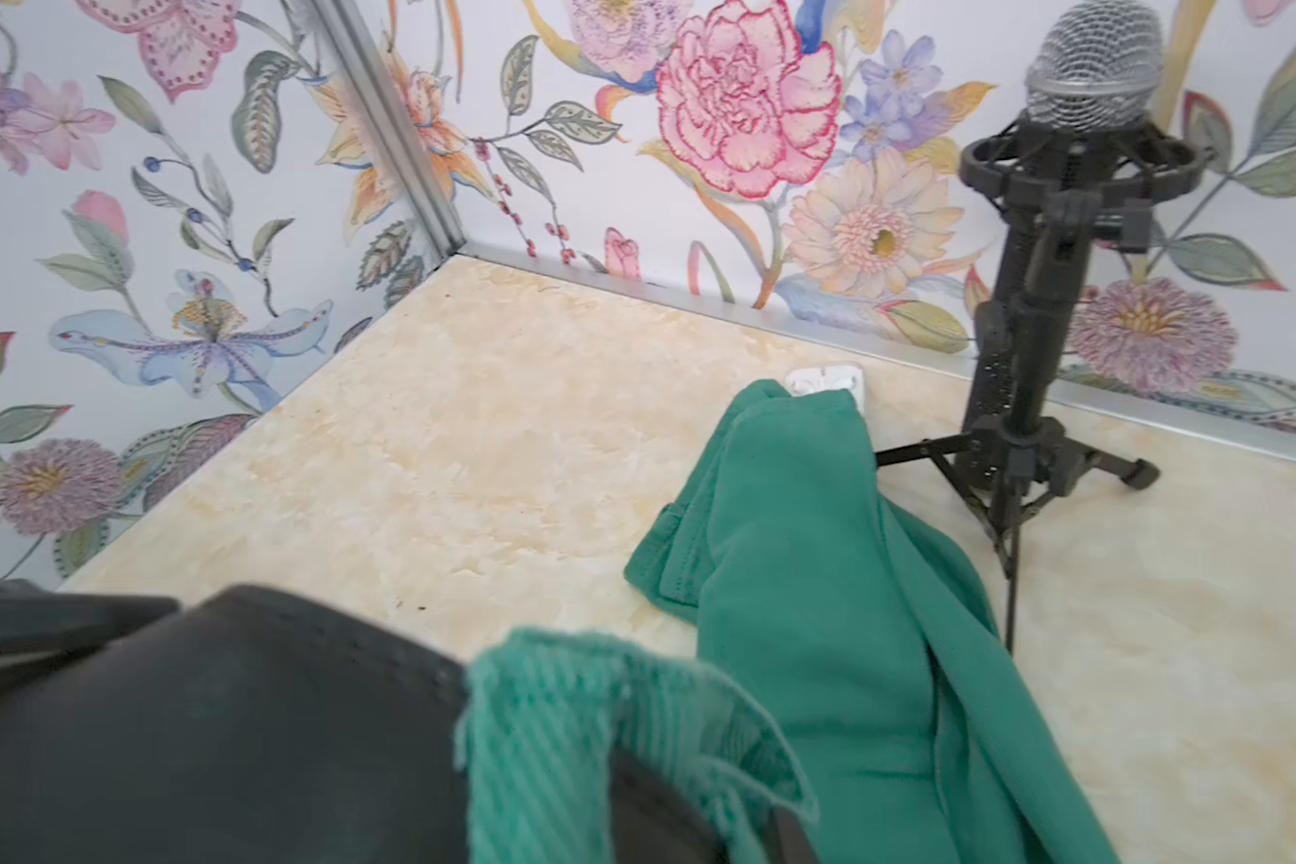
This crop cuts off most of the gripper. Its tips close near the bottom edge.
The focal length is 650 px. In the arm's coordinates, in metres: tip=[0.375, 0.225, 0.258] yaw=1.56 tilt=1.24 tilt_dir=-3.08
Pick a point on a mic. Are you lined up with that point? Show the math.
Mic: at (1092, 78)
Spot straight below the gripper: (682, 856)
Gap right in the picture: about 0.164 m
Gap up in the picture: about 0.267 m
Picture right, in the arm's axes = (cos(yaw), sin(yaw)) = (cos(1.56), sin(1.56)) = (0.011, 1.000)
Picture up, in the arm's axes = (-sin(yaw), cos(yaw)) = (-1.000, 0.011)
Move = gap right * picture right + gap up * picture up = 0.164 * (0.011, 1.000) + 0.267 * (-1.000, 0.011) = (-0.265, 0.167) m
New position = tip + move = (0.375, 0.225) + (-0.265, 0.167) = (0.110, 0.392) m
Length of the move = sqrt((-0.265)^2 + 0.167^2) = 0.313 m
Lined up (within 0.02 m)? 0.313 >= 0.02, so no
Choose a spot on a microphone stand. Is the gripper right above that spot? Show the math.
Microphone stand: at (1014, 451)
Spot straight below the gripper: (682, 856)
Gap right in the picture: about 0.134 m
Gap up in the picture: about 0.203 m
Picture right, in the arm's axes = (cos(yaw), sin(yaw)) = (cos(1.56), sin(1.56)) = (0.011, 1.000)
Picture up, in the arm's axes = (-sin(yaw), cos(yaw)) = (-1.000, 0.011)
Move = gap right * picture right + gap up * picture up = 0.134 * (0.011, 1.000) + 0.203 * (-1.000, 0.011) = (-0.202, 0.136) m
New position = tip + move = (0.375, 0.225) + (-0.202, 0.136) = (0.173, 0.361) m
Length of the move = sqrt((-0.202)^2 + 0.136^2) = 0.244 m
Lined up (within 0.02 m)? 0.244 >= 0.02, so no
